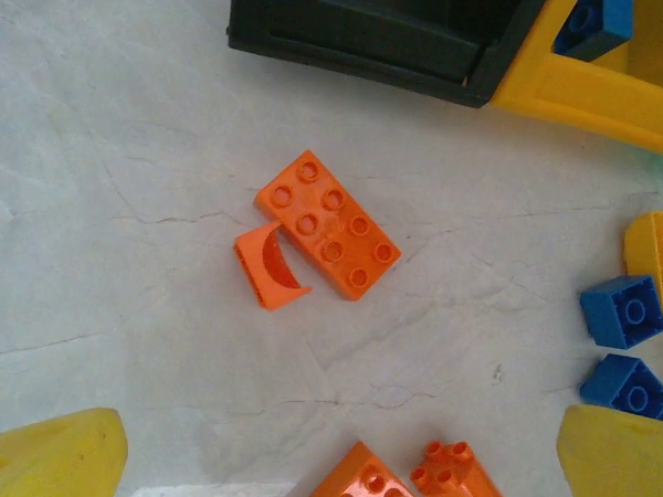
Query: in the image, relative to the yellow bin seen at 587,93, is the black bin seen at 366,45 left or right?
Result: left
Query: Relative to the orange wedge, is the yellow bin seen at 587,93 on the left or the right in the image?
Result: right
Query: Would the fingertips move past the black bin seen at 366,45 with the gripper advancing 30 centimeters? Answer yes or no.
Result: yes
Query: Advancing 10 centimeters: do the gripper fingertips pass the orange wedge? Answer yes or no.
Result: yes
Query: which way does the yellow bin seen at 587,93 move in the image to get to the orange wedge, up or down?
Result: down
